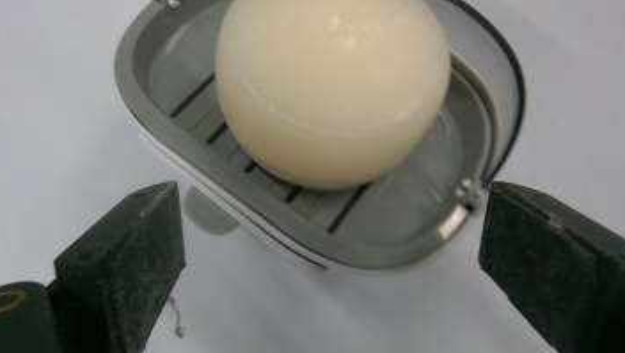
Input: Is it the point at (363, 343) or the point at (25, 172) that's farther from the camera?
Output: The point at (25, 172), by depth.
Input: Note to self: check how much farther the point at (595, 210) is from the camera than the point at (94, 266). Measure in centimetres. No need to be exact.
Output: The gap is 9 cm.
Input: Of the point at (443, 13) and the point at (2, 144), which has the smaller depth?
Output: The point at (443, 13) is nearer.
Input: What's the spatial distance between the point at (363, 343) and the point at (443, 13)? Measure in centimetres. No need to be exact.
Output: Close to 14 cm.
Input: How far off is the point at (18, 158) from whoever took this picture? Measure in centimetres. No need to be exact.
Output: Close to 19 cm.
